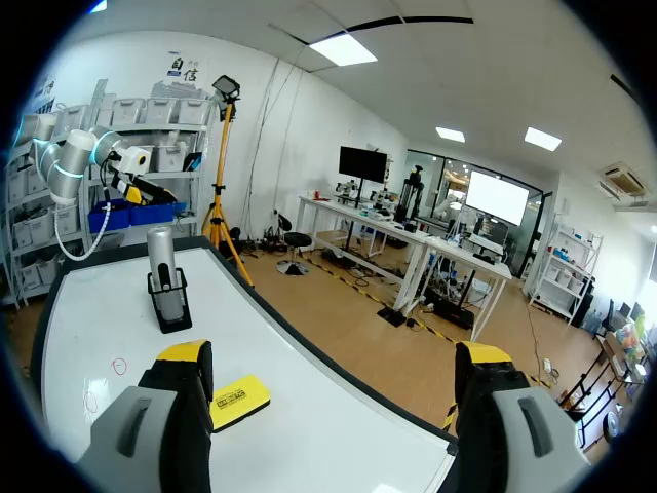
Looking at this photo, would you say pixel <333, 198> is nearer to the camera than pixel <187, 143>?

nope

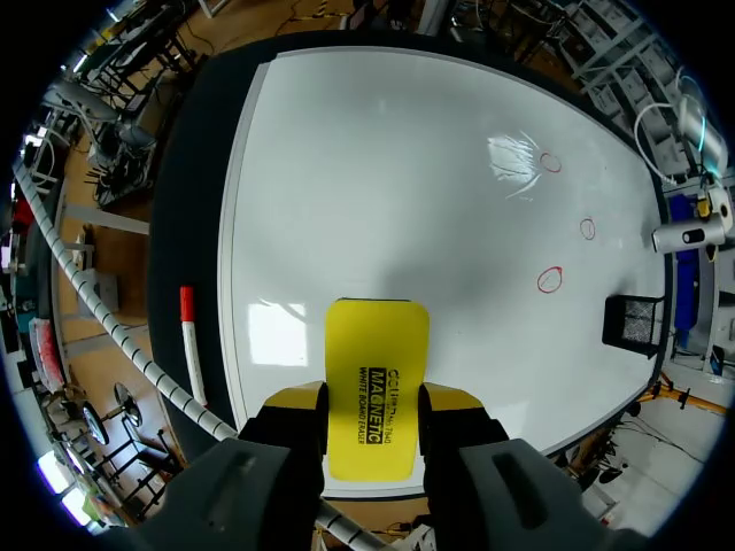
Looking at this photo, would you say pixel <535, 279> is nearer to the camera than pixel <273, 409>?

nope

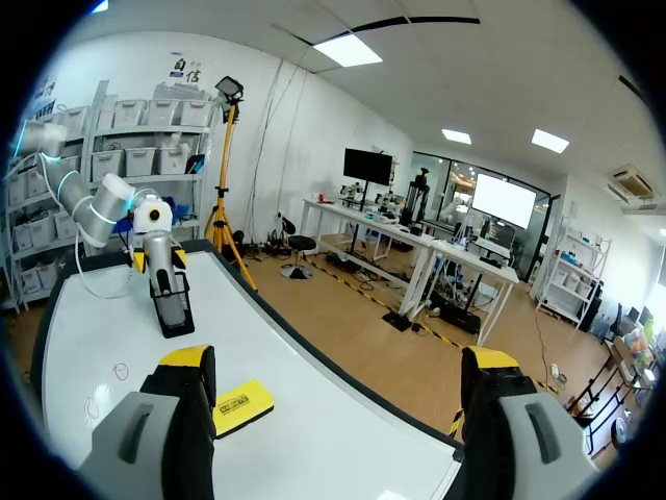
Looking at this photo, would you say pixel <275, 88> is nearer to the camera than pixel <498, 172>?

yep

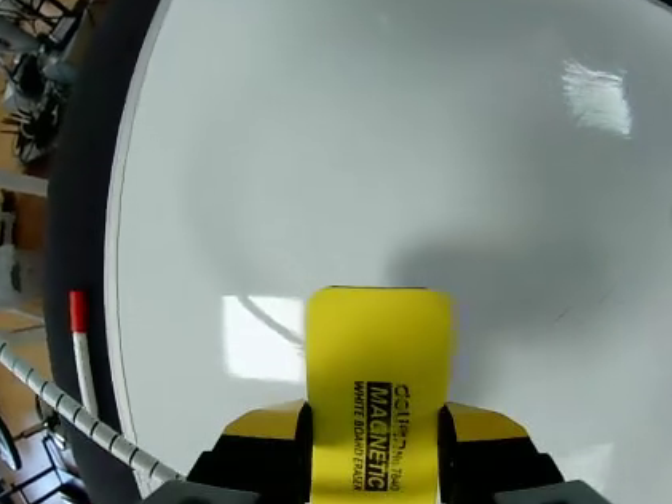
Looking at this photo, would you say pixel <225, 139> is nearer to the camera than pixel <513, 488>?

nope

